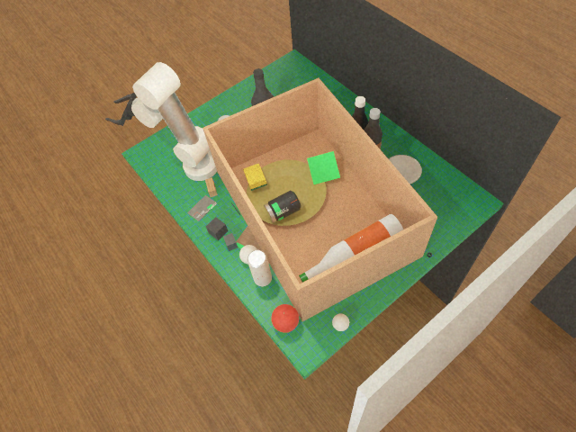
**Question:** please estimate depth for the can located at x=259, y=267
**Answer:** 1.22m

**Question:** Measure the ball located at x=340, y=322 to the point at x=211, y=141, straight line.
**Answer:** 0.63m

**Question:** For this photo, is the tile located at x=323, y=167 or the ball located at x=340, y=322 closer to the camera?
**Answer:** The ball

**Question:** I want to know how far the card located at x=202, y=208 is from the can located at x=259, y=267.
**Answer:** 0.37m

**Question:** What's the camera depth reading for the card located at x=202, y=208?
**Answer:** 1.49m

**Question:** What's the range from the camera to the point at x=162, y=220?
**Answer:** 2.50m

